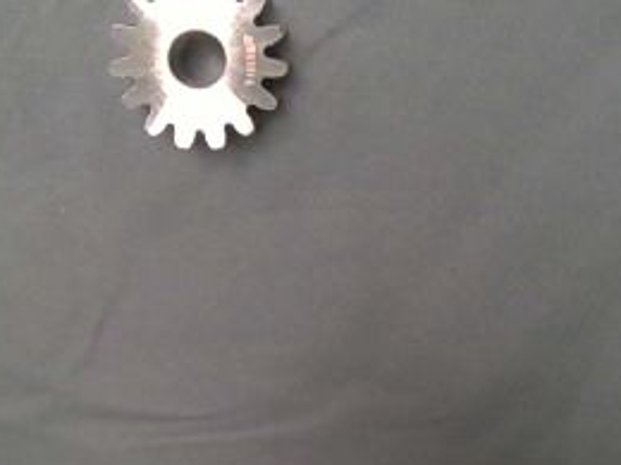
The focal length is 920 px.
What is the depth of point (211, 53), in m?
0.278
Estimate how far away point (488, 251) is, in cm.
30.5
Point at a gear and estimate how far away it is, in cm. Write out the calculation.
Position in the image: (187, 10)
Endpoints: (153, 0), (252, 119)
Apparent size = sqrt((252 - 153)^2 + (119 - 0)^2) = 155 px
Actual size ≈ 4.5 cm
Distance from the camera = focal length * actual size / apparent size = 920 * 4.5 / 155 = 26.7 cm
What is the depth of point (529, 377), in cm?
32.4
